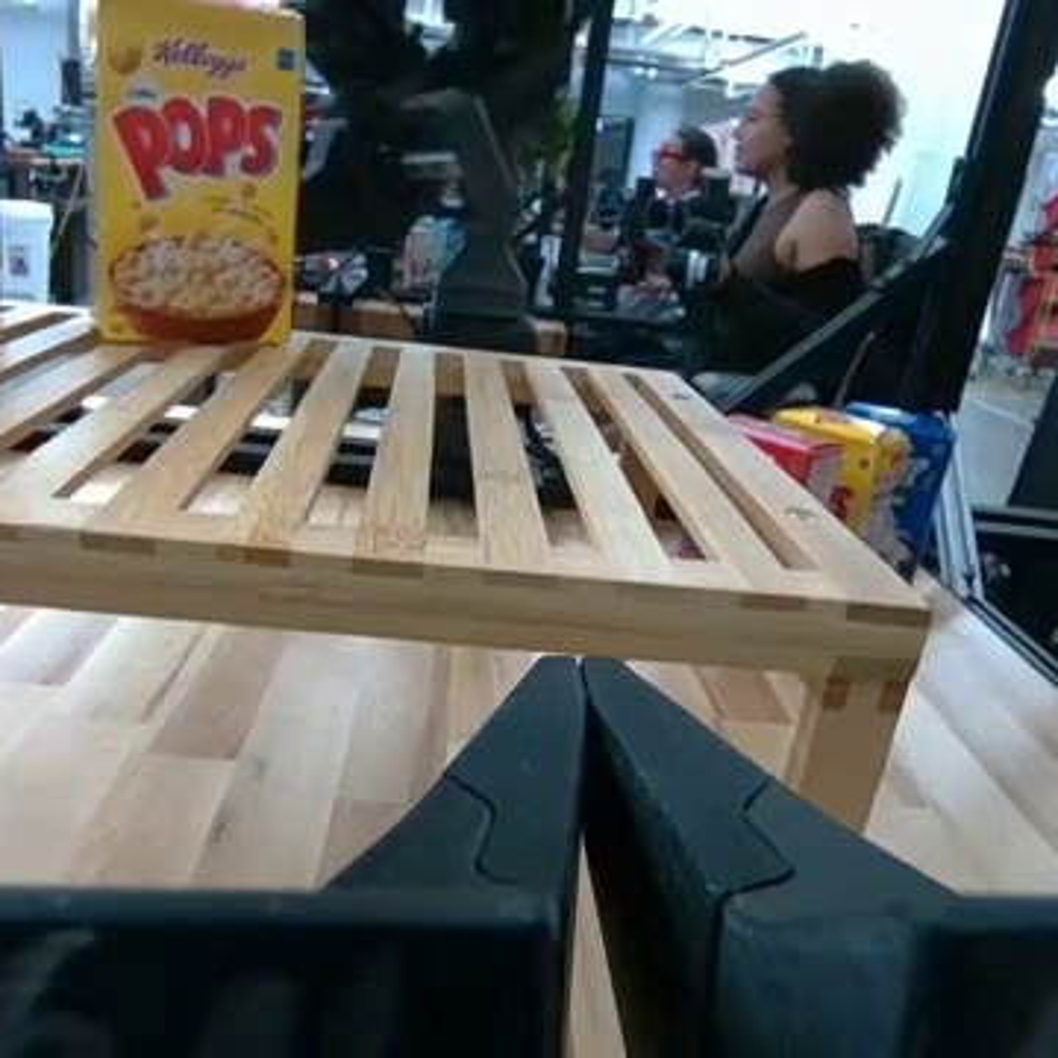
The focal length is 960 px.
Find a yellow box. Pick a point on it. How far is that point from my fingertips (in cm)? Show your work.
Where the fingertips would meet: pixel (588, 703), depth ≈ 11.0 cm
Yellow box: pixel (204, 60), depth ≈ 32.7 cm
Ahead = object depth − fingertip depth = 32.7 − 11.0 = 21.7 cm
Right of the fingertips ≈ -11.2 cm
Down from the fingertips ≈ -18.4 cm
Distance = √(ahead² + right² + down²) = √(21.7² + (-11.2)² + (-18.4)²) = 30.6 cm
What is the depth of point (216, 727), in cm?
42.6
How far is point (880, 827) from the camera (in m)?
0.412
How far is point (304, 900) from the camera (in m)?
0.035
